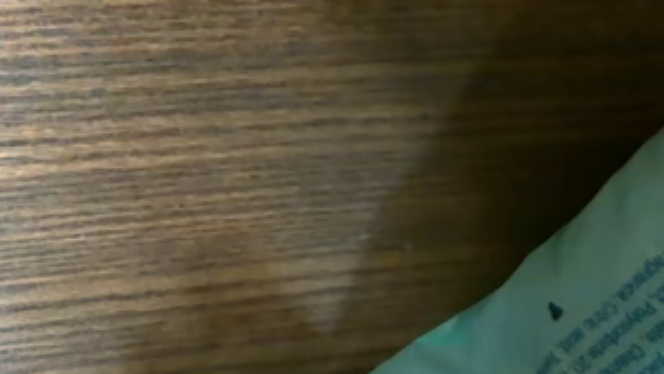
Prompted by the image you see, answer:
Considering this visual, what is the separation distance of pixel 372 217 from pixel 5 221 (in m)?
0.04

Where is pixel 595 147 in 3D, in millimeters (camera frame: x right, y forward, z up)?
(34, 97, 5)

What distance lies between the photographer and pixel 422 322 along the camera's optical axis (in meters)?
0.10

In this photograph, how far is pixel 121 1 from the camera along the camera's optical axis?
0.241 ft

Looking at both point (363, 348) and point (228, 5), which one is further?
point (363, 348)

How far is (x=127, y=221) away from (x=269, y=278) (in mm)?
20

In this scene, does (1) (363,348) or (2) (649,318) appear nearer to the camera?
(2) (649,318)

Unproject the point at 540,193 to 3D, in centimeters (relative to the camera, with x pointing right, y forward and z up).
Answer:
(2.7, 9.8, -0.1)

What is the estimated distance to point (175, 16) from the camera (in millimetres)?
76

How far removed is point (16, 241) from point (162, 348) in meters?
0.02

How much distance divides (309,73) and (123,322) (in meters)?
0.04

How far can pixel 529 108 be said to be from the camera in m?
0.09

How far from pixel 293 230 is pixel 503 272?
31 mm

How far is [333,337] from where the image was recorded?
0.10 metres

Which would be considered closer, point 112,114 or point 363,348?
point 112,114

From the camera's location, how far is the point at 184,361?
92 millimetres

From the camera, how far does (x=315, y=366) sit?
9.9 centimetres

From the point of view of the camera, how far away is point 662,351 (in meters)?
0.08

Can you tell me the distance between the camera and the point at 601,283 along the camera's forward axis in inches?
3.22

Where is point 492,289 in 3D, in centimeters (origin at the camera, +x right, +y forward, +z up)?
(2.2, 10.2, -1.4)
